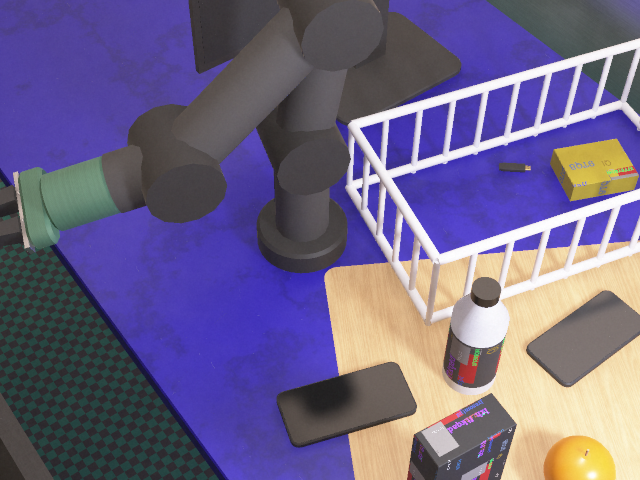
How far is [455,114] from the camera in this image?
145.2cm

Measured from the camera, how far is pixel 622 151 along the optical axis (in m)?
1.365

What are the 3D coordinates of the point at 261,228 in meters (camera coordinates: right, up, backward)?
(-0.071, 0.014, -1.266)

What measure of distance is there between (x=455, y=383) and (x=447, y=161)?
0.360 meters

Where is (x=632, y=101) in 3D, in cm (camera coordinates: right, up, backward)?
(47.6, 21.1, -158.0)

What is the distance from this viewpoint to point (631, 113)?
1436 mm

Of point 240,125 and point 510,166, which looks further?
point 510,166

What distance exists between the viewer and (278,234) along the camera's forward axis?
1260 mm

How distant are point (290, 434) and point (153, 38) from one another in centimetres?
71.0

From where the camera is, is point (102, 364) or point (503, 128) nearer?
point (503, 128)

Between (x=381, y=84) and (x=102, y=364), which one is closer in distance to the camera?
(x=381, y=84)

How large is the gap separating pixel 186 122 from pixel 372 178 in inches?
14.27

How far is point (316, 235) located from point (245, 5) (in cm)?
29.3

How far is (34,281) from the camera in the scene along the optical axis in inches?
95.14

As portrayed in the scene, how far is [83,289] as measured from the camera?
4.161 feet

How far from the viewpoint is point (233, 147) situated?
107.1cm

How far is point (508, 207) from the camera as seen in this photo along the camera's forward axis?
1339 mm

